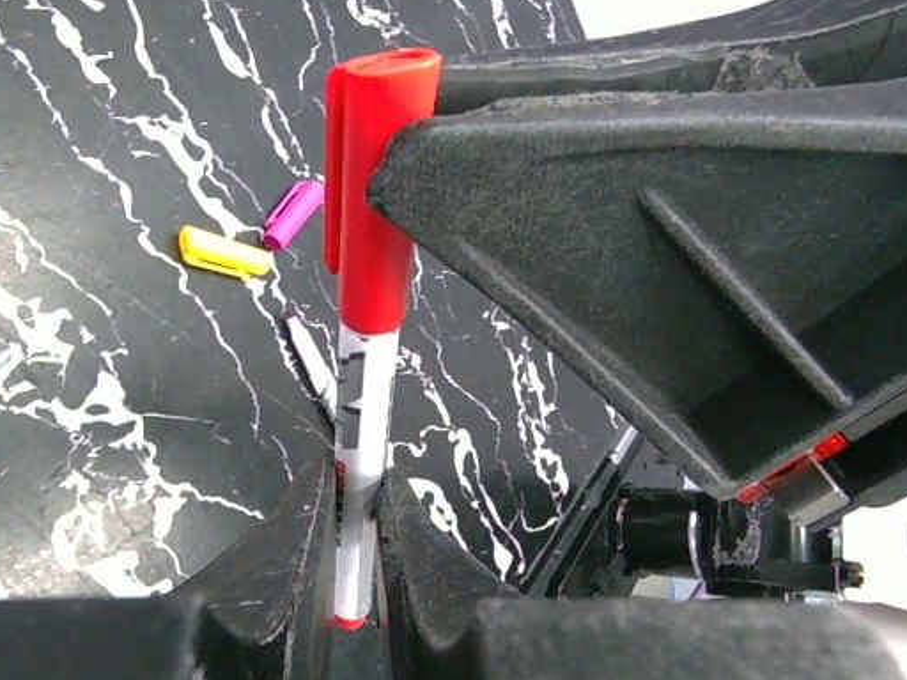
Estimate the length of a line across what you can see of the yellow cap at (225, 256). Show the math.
Actual span ~ 4.1 cm
Endpoints: (180, 241), (267, 271)
Span in pixels = sqrt((267 - 180)**2 + (271 - 241)**2) = 92 px
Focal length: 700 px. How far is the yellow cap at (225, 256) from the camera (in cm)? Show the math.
Depth = focal length * actual span / span in pixels = 700 * 4.1 / 92 = 31.2 cm
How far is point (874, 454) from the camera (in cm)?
11.6
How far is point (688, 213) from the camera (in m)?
0.10
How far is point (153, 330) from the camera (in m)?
0.28
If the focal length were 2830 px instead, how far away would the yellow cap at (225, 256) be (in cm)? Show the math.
Depth = focal length * actual span / span in pixels = 2830 * 4.1 / 92 = 126.1 cm
